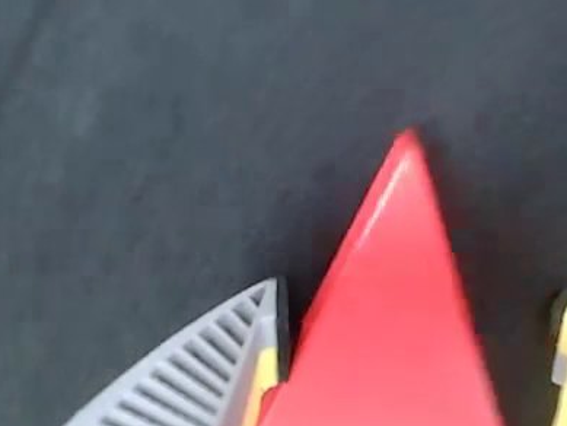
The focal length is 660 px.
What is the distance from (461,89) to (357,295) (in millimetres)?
40

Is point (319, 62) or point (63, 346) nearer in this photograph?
point (319, 62)

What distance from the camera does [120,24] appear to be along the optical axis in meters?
0.114

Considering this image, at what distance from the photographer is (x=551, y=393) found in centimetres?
13.3

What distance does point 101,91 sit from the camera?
11.9 centimetres

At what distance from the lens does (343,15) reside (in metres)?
0.110

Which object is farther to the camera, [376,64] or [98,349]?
[98,349]

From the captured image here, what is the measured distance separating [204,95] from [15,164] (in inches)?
1.50

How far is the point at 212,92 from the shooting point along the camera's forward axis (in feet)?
0.385

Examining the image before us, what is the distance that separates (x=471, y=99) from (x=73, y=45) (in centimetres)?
6.9

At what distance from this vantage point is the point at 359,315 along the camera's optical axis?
11.9 centimetres

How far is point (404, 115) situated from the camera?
4.54 inches

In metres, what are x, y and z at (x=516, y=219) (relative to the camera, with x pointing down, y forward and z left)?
(0.001, 0.119, -0.043)

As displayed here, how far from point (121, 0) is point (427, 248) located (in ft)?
0.218

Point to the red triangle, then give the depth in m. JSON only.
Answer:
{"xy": [391, 423], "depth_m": 0.127}

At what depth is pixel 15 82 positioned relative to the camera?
0.393 feet

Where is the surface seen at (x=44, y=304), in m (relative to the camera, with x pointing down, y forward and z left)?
(0.018, 0.136, 0.047)
